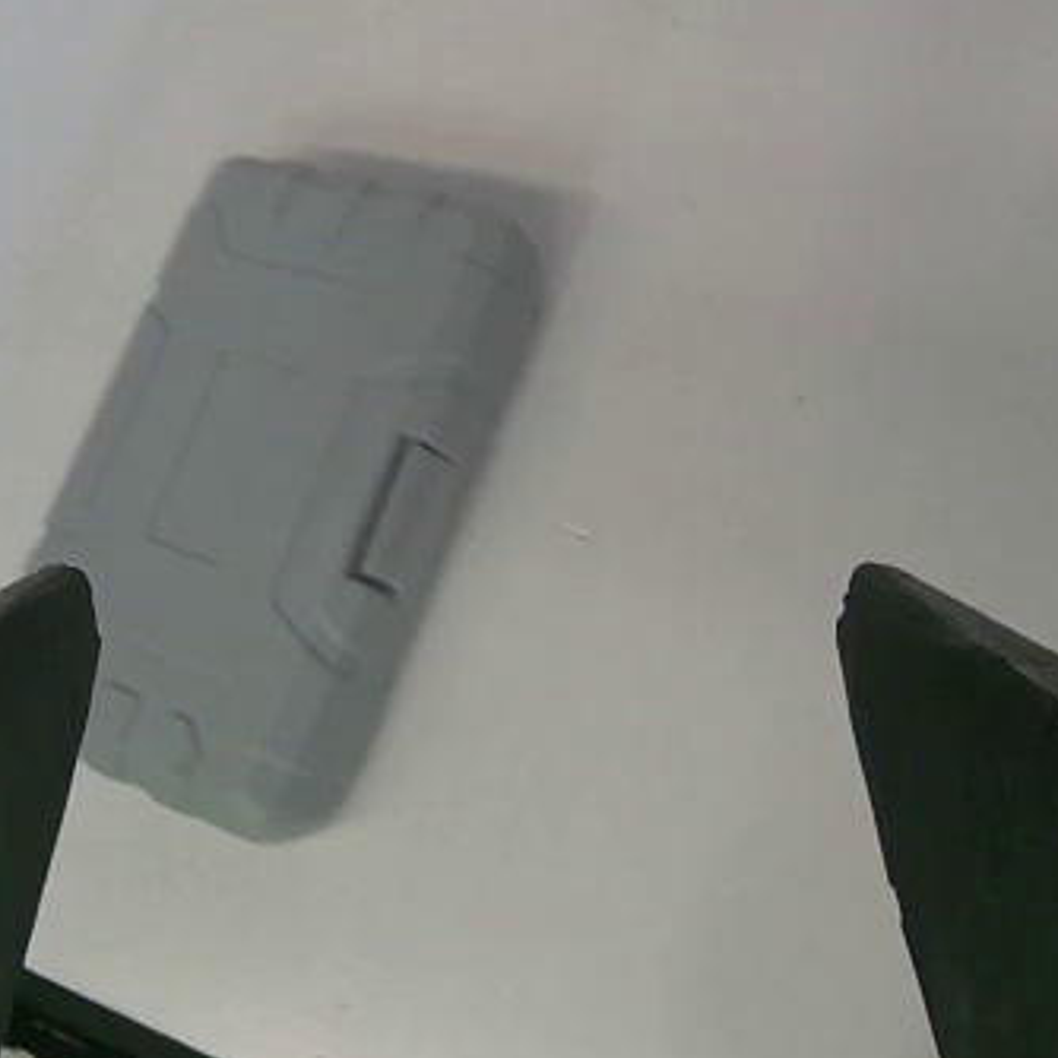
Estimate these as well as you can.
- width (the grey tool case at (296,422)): 5 inches
